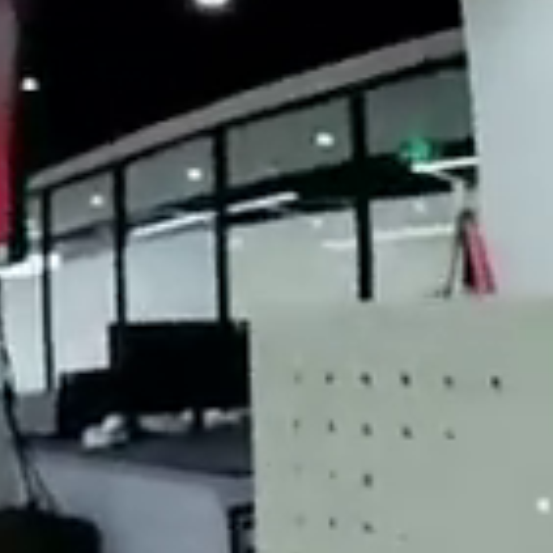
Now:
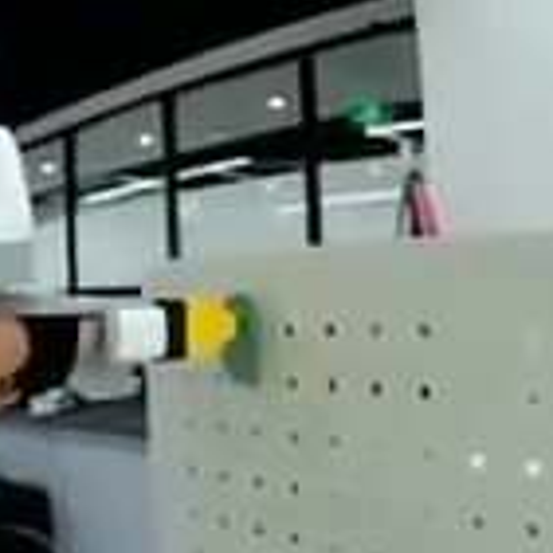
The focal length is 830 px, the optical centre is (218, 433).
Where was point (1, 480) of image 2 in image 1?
[52, 514]
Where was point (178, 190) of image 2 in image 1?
[227, 224]
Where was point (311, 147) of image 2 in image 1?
[361, 183]
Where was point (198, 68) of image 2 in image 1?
[249, 104]
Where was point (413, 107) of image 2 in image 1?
[465, 145]
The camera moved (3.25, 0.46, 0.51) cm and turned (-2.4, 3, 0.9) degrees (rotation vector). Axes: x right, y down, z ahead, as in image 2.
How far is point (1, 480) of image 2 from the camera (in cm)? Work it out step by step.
Match in image 1: (52, 514)
Lens distortion: small
Corrected for the turn = (52, 514) rotated by (2.4, -3, -0.9) degrees = (8, 483)
Shift in x = 8 − 1 = 7 px, too small to triangulate
Depth ≈ 269.5 cm
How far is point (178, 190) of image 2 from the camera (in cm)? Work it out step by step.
Match in image 1: (227, 224)
Lens distortion: too large to triangulate
Depth ≈ 474.1 cm
